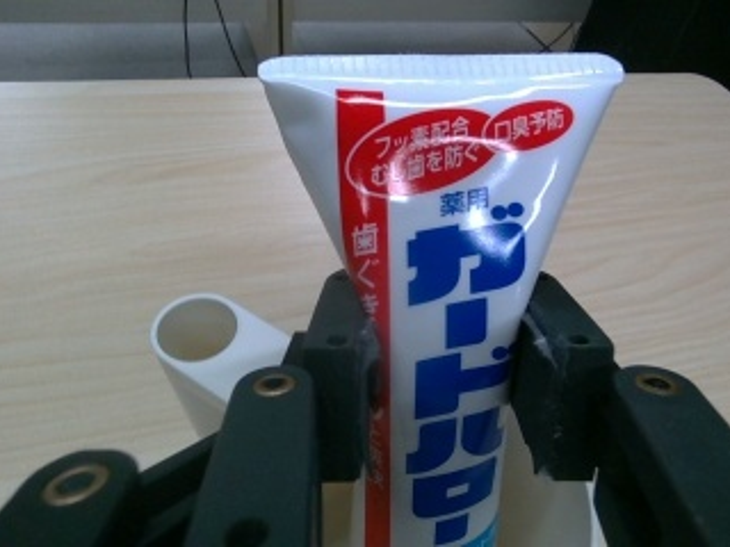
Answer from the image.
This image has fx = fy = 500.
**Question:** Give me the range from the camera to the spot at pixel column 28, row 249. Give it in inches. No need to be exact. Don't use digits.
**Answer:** ten inches

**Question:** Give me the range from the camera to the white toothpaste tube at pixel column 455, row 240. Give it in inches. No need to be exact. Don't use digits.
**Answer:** three inches

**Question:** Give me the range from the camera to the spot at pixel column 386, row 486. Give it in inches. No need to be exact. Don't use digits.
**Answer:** three inches

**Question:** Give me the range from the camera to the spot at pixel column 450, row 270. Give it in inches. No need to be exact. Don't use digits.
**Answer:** three inches

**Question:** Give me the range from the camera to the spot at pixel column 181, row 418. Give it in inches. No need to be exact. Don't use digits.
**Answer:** eight inches

